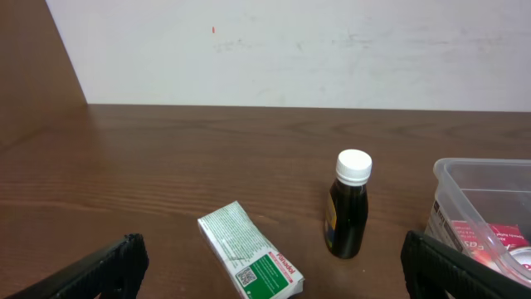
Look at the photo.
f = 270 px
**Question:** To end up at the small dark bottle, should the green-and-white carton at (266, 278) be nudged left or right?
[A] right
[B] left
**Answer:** A

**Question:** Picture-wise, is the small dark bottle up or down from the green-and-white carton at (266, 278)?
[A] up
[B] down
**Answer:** A

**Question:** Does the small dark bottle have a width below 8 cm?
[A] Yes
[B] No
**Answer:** A

